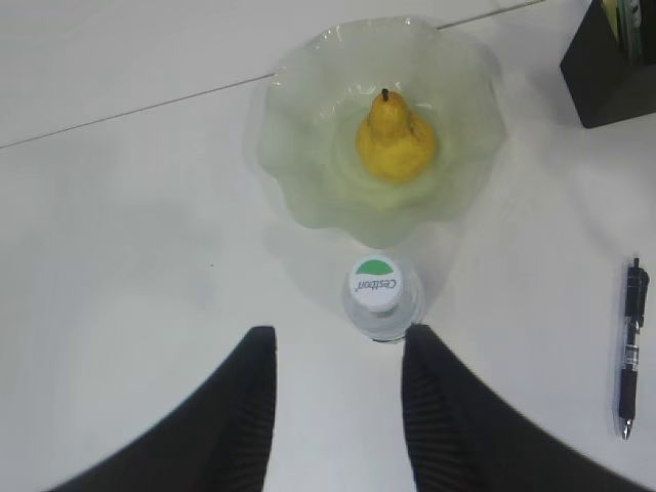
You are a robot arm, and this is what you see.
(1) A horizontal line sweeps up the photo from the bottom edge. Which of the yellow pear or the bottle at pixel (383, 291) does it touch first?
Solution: the bottle
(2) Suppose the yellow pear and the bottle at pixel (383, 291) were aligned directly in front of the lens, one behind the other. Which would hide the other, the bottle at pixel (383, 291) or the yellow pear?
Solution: the bottle
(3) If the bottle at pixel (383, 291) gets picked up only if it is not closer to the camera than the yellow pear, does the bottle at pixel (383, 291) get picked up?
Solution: no
